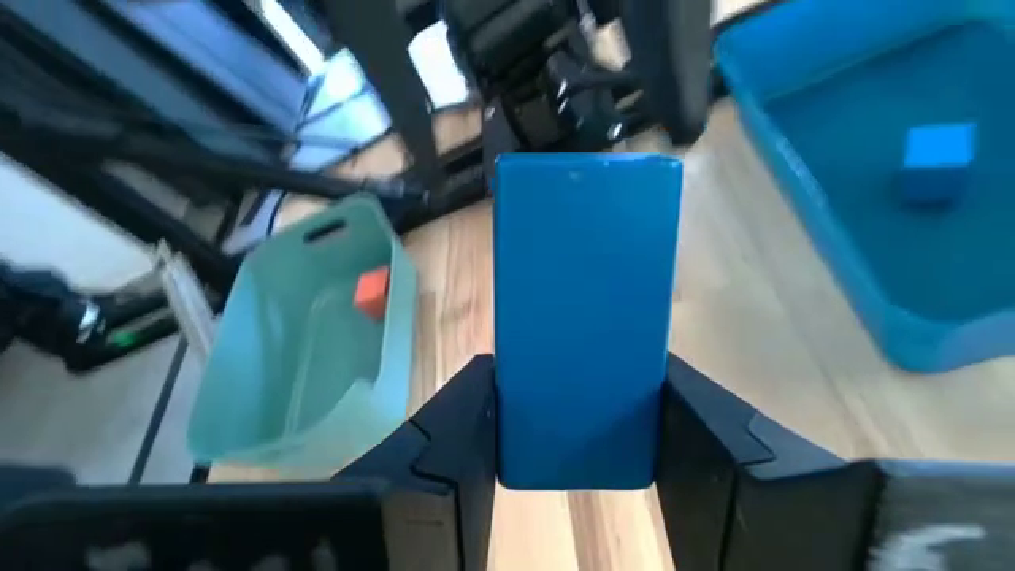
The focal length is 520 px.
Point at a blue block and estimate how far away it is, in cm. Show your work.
Location: (587, 306)
Edge pixels: (587, 153), (587, 489)
Size in pixels = 489 − 153 = 336 px
True size ≈ 5.9 cm
Distance = focal length × true size / size in pixels = 520 × 5.9 / 336 = 9.1 cm
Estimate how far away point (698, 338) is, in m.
0.32
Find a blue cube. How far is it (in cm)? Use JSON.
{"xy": [939, 149], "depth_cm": 27.9}
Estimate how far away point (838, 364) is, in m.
0.27
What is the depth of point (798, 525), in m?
0.05
